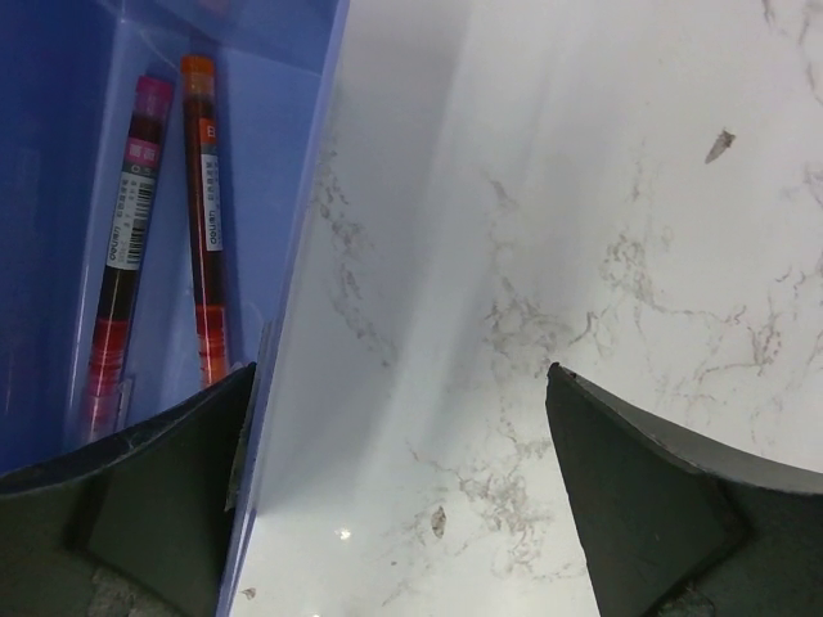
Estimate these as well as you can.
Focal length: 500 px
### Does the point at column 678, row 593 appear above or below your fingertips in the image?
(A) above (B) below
B

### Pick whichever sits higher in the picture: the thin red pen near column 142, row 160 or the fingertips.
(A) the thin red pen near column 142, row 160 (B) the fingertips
A

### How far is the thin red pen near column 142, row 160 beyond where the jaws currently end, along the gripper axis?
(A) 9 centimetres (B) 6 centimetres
B

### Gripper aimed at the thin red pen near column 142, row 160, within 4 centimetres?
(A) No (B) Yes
A

